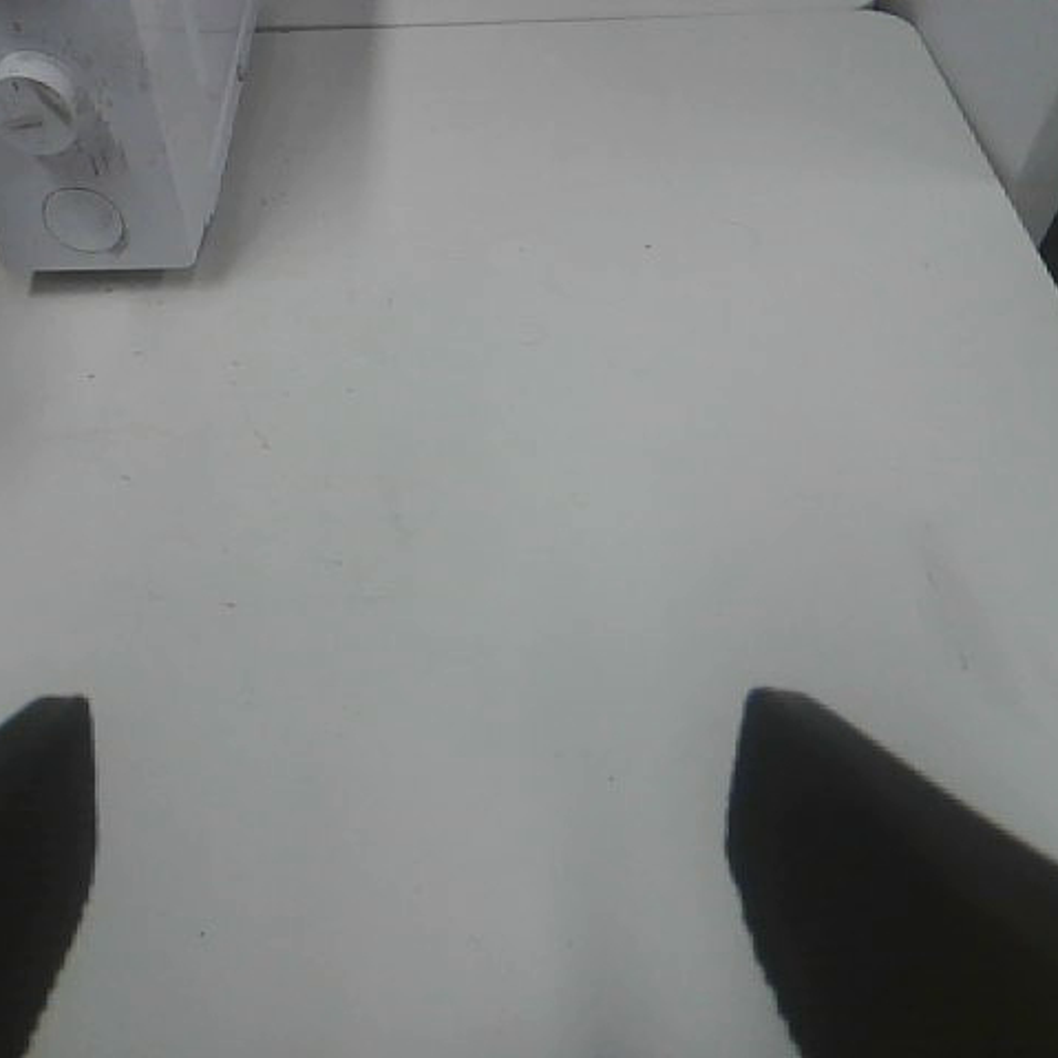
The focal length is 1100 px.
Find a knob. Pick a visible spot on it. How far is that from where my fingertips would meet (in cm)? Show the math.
Where the fingertips would meet: pixel (414, 771), depth ≈ 12.0 cm
Knob: pixel (32, 98), depth ≈ 43.5 cm
Forward = object depth - fingertip depth = 43.5 - 12.0 = 31.5 cm
Right of the fingertips ≈ -14.9 cm
Down from the fingertips ≈ -18.2 cm
Straight-line distance = √(forward² + right² + down²) = √(31.5² + (-14.9)² + (-18.2)²) = 39.3 cm
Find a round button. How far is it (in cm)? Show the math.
Pixel: (82, 217)
Edges: (45, 220), (122, 220)
Apparent size = 122 - 45 = 77 px
Actual size ≈ 3.5 cm
Depth = focal length × actual size / apparent size = 1100 × 3.5 / 77 = 50.0 cm
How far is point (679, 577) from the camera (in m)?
0.423
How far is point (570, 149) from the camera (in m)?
0.599
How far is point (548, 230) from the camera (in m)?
0.556
